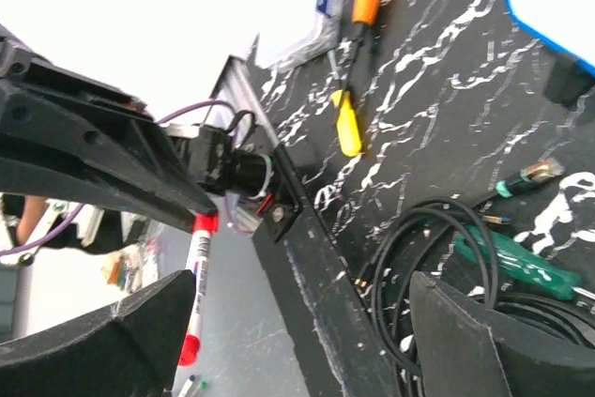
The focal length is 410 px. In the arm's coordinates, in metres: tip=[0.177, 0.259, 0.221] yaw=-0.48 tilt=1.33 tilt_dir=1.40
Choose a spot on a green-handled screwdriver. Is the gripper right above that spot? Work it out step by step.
Green-handled screwdriver: pixel (523, 265)
Going straight down, the gripper lands at: (537, 310)
Gap right in the picture ≈ 0.001 m
Gap up in the picture ≈ 0.029 m
Picture right, in the arm's axes = (cos(yaw), sin(yaw)) = (cos(-0.48), sin(-0.48)) = (0.887, -0.462)
Picture up, in the arm's axes = (-sin(yaw), cos(yaw)) = (0.462, 0.887)
Move = gap right × picture right + gap up × picture up = 0.001 × (0.887, -0.462) + 0.029 × (0.462, 0.887) = (0.014, 0.025) m
New position = tip + move = (0.177, 0.259) + (0.014, 0.025) = (0.191, 0.284) m
Length of the move = √(0.014² + 0.025²) = 0.029 m
Lined up (within 0.02 m)? 0.029 ≥ 0.02, so no
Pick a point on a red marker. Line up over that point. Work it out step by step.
Red marker: pixel (205, 227)
Going straight down, the gripper lands at: (537, 310)
Gap right in the picture ≈ -0.106 m
Gap up in the picture ≈ 0.048 m
Picture right, in the arm's axes = (cos(yaw), sin(yaw)) = (cos(-0.48), sin(-0.48)) = (0.887, -0.462)
Picture up, in the arm's axes = (-sin(yaw), cos(yaw)) = (0.462, 0.887)
Move = gap right × picture right + gap up × picture up = -0.106 × (0.887, -0.462) + 0.048 × (0.462, 0.887) = (-0.072, 0.092) m
New position = tip + move = (0.177, 0.259) + (-0.072, 0.092) = (0.105, 0.351) m
Length of the move = √((-0.072)² + 0.092²) = 0.117 m
Lined up already (within 0.02 m)? 0.117 ≥ 0.02, so no
